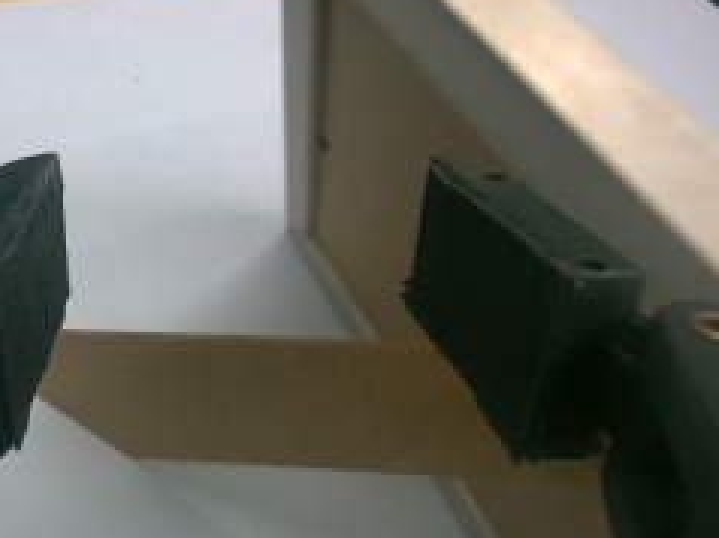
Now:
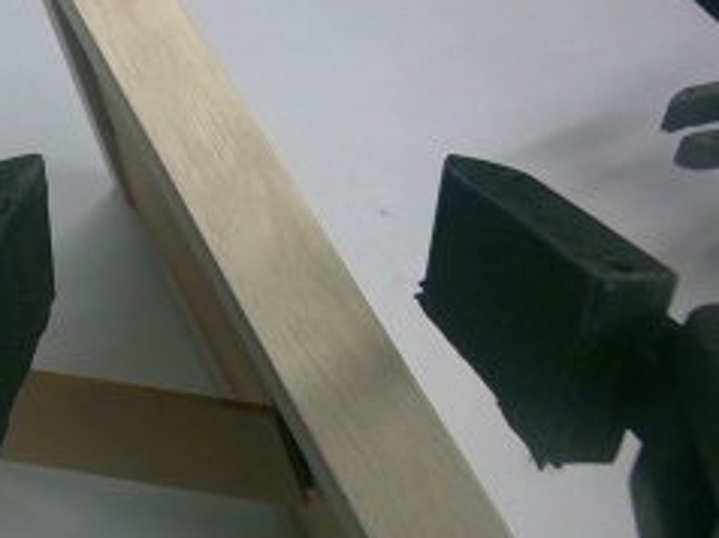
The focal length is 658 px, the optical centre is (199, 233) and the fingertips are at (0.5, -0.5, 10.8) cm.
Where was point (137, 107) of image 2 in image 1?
[482, 27]
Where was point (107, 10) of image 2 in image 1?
out of view
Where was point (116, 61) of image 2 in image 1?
out of view
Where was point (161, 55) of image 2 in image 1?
out of view
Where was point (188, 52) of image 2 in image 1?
out of view
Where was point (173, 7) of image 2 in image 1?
out of view
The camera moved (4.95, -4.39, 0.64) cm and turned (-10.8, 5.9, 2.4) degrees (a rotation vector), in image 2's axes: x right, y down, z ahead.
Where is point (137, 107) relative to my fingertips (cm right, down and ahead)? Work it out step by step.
Match in image 1: (482, 27)
Lens distortion: small
Without the rotation = (482, 27) rotated by (10.8, -5.9, -2.4) degrees = (412, -119)
Disparity in x = 412 - 137 = 275 px
Pixels from centre = 412 - 199 = 213 px
Depth = (focal length × move right - pixels from centre × move ahead) / disparity = (658 × 4.95 - 213 × 0.64) / 275 = (3257.1 - 136.32) / 275 = 3120.78 / 275 = 11.3 cm
Right of the camera = (x - centre x) × depth / focal length = (137 - 199) × 11.3 / 658 = -1.1 cm
Down from the camera = (y - centre y) × depth / focal length = (107 - 233) × 11.3 / 658 = -2.2 cm
Offset = (right, down, depth) - fingertips = (-1.1, -2.2, 11.3) - (0.5, -0.5, 10.8) = (-1.6, -1.7, 0.5) cm
Would closing now pinch that exact spot? maybe
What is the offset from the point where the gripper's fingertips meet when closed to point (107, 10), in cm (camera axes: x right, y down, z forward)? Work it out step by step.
Match in image 1: out of view, so can't triangulate
Estimated depth ≈ 12.5 cm
Right of the camera = (x - centre x) × depth / focal length = (107 - 199) × 12.5 / 658 = -1.7 cm
Down from the camera = (y - centre y) × depth / focal length = (10 - 233) × 12.5 / 658 = -4.2 cm
Offset = (right, down, depth) - fingertips = (-1.7, -4.2, 12.5) - (0.5, -0.5, 10.8) = (-2.2, -3.7, 1.7) cm
Would closing now pinch that exact spot? no
